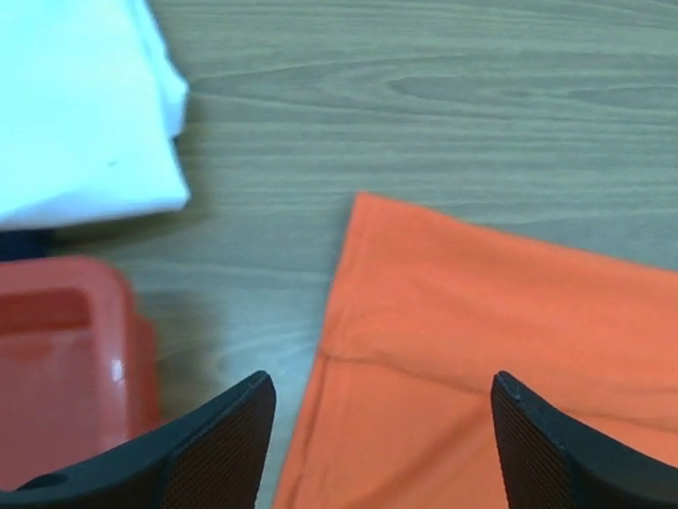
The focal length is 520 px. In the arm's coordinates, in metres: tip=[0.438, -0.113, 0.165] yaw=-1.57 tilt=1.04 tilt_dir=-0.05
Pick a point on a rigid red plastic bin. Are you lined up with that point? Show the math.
Rigid red plastic bin: pixel (61, 341)
Spot straight below the gripper: (367, 394)
Error right in the picture ≈ -0.165 m
Error up in the picture ≈ 0.028 m
Picture right, in the arm's axes = (cos(yaw), sin(yaw)) = (cos(-1.57), sin(-1.57)) = (0.001, -1.000)
Picture up, in the arm's axes = (-sin(yaw), cos(yaw)) = (1.000, 0.001)
Move = error right × picture right + error up × picture up = -0.165 × (0.001, -1.000) + 0.028 × (1.000, 0.001) = (0.028, 0.165) m
New position = tip + move = (0.438, -0.113) + (0.028, 0.165) = (0.466, 0.052) m
Length of the move = √(0.028² + 0.165²) = 0.167 m
Lined up (within 0.02 m)? 0.167 ≥ 0.02, so no
